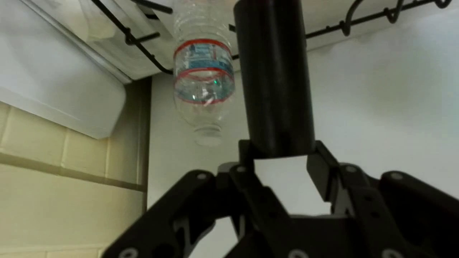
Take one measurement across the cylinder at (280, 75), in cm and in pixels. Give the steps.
Real size ≈ 3.9 cm
Edges: (242, 80), (308, 73)
Size in the image = √((308 − 242)² + (80 − 73)²) = 66 px
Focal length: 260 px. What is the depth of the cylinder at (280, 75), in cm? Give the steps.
Depth = focal length × real size / size in the image = 260 × 3.9 / 66 = 15.4 cm
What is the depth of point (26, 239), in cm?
33.1
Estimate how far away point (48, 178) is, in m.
0.366
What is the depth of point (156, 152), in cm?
46.8
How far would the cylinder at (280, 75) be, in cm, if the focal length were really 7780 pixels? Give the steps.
Depth = focal length × real size / size in the image = 7780 × 3.9 / 66 = 459.7 cm
